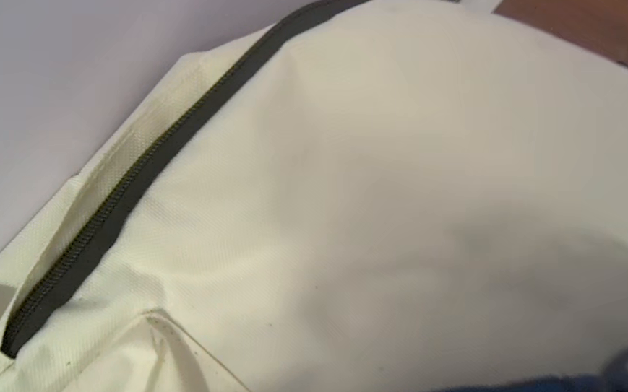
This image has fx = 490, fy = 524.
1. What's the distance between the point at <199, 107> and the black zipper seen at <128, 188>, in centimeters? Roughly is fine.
around 4cm
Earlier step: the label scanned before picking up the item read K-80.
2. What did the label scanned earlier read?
The label scanned earlier read K-80.
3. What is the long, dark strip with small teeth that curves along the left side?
It is a zipper.
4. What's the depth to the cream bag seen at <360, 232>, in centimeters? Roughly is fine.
around 20cm
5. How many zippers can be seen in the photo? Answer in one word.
One
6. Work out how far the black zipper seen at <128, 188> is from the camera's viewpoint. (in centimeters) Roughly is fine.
around 20cm
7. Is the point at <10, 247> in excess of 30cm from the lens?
no
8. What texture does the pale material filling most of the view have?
Woven fabric with soft creases
